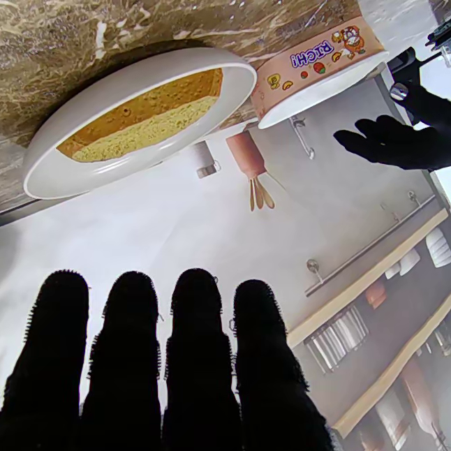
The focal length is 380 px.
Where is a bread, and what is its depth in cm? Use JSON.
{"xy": [140, 123], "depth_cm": 34.3}
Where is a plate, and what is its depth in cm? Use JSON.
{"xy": [143, 77], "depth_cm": 27.4}
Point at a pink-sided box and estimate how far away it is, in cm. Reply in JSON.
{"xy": [326, 63], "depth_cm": 45.1}
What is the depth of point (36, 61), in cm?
24.1
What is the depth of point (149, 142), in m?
0.410
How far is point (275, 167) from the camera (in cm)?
90.1
